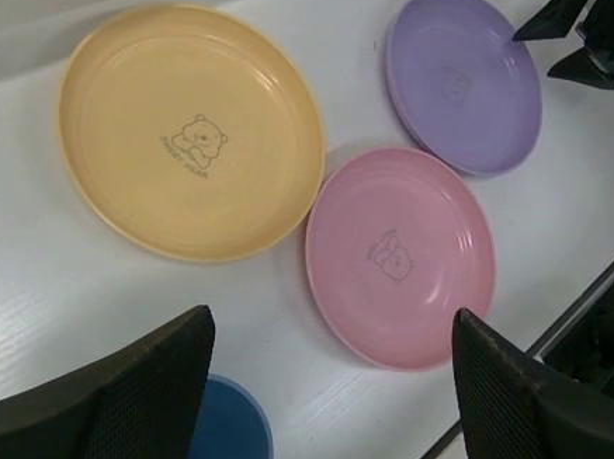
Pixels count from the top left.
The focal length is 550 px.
Q: To end up at the pink plate at (399, 249), does the blue cup at (231, 451) have to move farther from the camera or closer to it?
A: Farther.
Q: Please indicate whether the blue cup at (231, 451) is to the left or right of the robot's gripper in the image.
A: Left.
Q: What 3D move in camera directions (left/right, up/down, forward/back) takes the yellow-orange plate at (193, 146) to the position of the pink plate at (399, 249)?
A: Right: 165 millimetres, down: 78 millimetres, forward: 80 millimetres.
